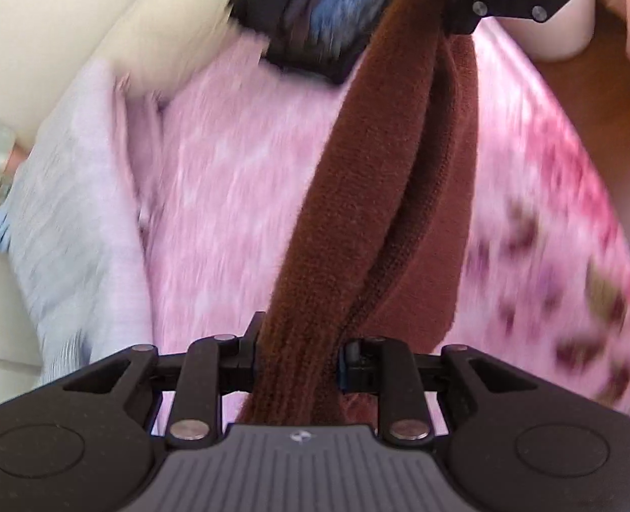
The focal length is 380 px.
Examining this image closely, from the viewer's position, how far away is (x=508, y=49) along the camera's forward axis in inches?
17.37

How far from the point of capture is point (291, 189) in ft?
2.125

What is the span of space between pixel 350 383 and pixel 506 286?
0.355 meters

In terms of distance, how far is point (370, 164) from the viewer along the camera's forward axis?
11.2 centimetres

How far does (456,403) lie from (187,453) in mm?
59

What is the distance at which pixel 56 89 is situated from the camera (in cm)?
110.6

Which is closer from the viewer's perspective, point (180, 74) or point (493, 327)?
point (493, 327)

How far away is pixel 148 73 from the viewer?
2.928 feet

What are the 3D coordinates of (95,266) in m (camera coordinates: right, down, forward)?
(-0.510, 0.032, 0.770)

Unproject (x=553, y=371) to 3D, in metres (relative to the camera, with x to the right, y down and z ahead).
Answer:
(0.254, 0.126, 0.330)

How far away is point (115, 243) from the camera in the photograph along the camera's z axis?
0.716 meters

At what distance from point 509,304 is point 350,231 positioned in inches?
13.72

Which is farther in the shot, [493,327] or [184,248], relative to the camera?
[184,248]

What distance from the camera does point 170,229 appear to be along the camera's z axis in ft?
2.730

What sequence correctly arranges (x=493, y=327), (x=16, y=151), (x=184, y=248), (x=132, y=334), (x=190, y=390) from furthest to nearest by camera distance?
(x=16, y=151) → (x=184, y=248) → (x=132, y=334) → (x=493, y=327) → (x=190, y=390)

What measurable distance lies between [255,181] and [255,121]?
158 millimetres

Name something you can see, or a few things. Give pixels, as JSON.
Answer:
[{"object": "brown knit garment", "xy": [388, 172]}]

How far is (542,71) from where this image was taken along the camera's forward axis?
405mm
